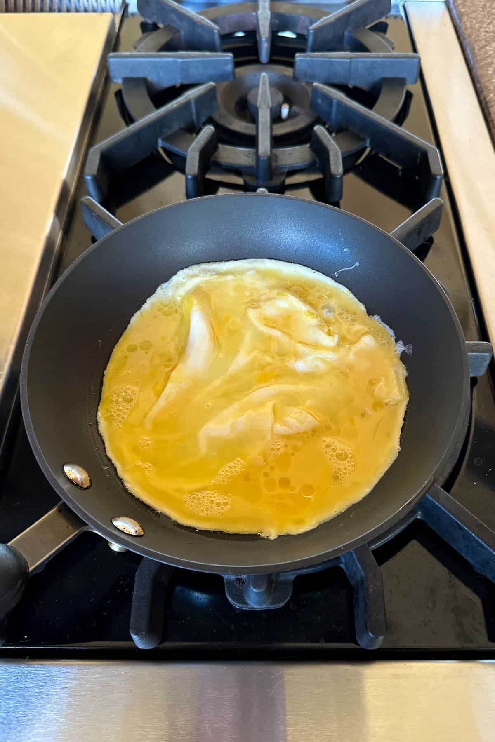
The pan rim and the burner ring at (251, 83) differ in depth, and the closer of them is the pan rim.
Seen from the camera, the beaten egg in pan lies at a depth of 46 cm.
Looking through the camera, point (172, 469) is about 44 cm away.
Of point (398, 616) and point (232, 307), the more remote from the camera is point (232, 307).
